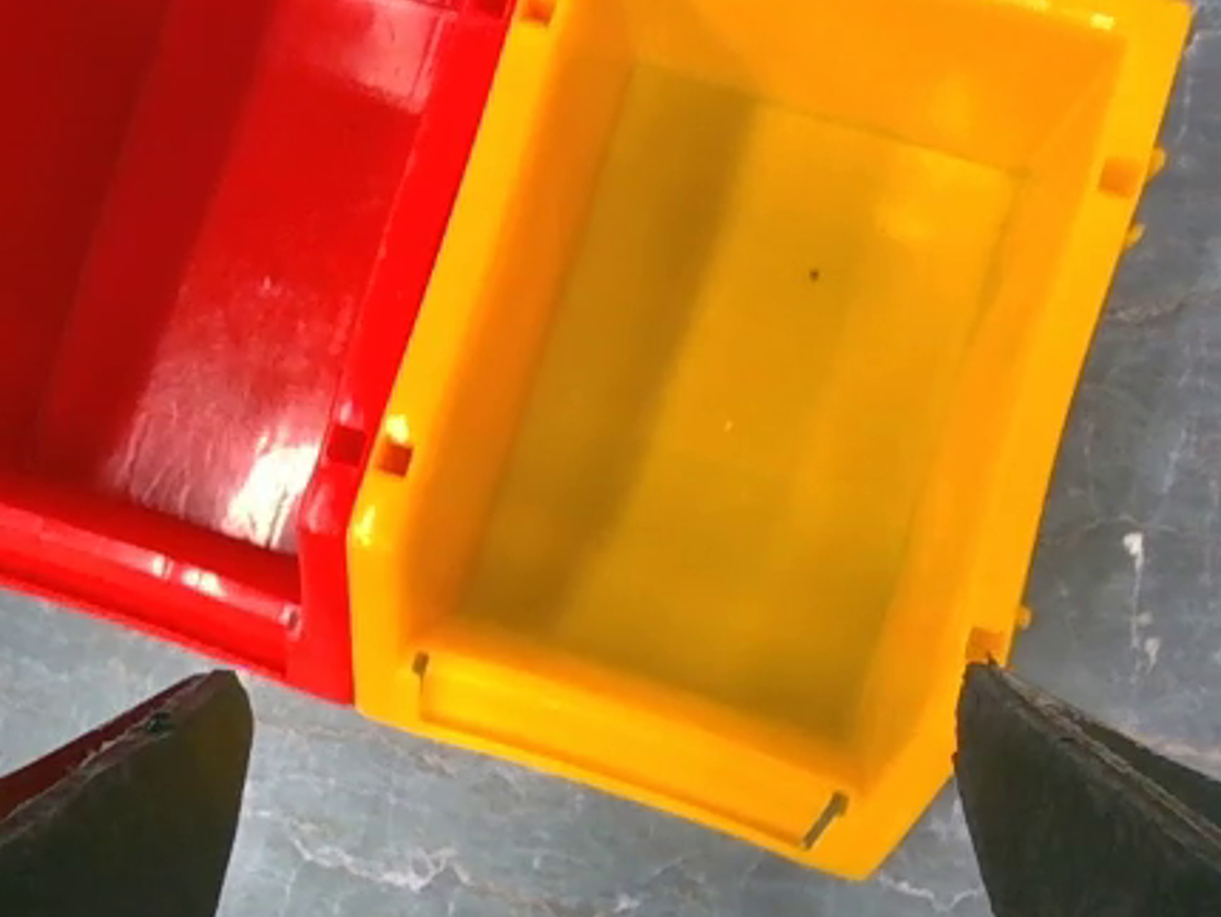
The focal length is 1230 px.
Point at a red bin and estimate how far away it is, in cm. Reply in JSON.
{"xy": [149, 180], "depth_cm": 31.4}
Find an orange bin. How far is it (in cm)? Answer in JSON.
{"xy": [691, 529], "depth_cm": 30.1}
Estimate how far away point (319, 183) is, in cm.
31.1
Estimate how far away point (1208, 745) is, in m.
0.292
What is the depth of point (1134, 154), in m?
0.220
